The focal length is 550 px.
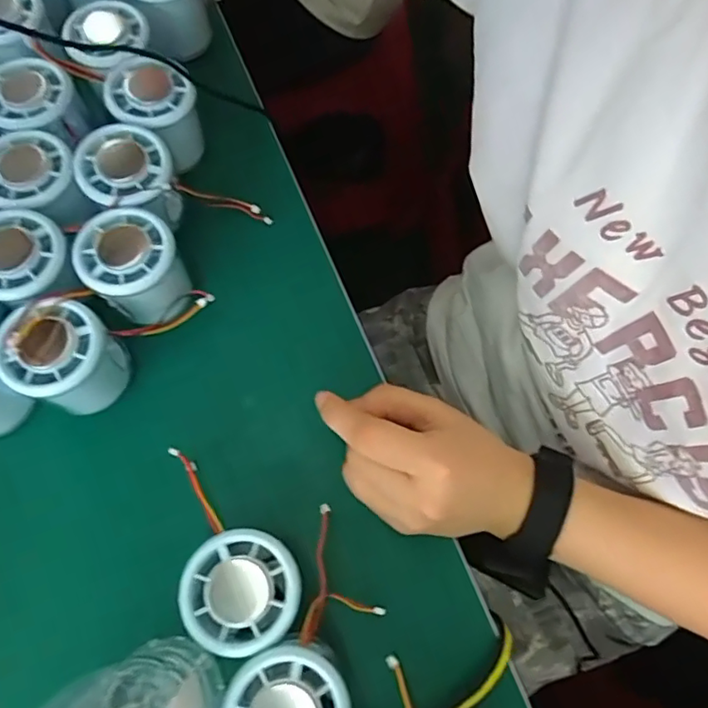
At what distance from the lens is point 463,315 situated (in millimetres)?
506

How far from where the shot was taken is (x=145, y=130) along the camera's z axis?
1.155 feet

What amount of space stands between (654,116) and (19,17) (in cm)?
41.5

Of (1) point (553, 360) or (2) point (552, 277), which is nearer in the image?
(2) point (552, 277)

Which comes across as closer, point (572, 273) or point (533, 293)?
point (572, 273)

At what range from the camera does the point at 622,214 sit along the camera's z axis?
24.8 centimetres

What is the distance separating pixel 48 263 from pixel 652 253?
1.068 ft

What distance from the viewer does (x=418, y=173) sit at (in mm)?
1044

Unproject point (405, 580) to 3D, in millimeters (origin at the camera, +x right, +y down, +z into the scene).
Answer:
(31, 135, 323)

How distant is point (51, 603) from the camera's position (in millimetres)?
375

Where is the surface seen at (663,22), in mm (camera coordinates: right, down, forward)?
(112, -119, 197)

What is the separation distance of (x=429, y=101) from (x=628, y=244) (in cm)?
77.6

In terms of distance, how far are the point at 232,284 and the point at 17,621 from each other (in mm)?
264

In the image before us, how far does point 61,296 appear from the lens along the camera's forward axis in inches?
12.44

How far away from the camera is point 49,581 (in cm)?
37.9

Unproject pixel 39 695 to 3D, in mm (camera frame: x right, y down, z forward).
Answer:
(-198, 215, 346)

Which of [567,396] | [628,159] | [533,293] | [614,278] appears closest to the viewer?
[628,159]

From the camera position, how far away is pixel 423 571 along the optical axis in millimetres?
324

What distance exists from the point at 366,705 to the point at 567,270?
259mm

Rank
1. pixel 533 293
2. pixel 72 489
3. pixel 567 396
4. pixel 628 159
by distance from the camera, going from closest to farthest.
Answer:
pixel 628 159
pixel 533 293
pixel 567 396
pixel 72 489

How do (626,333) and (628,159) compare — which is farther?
(626,333)

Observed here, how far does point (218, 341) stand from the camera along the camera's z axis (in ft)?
1.18

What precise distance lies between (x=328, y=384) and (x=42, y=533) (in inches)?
8.98
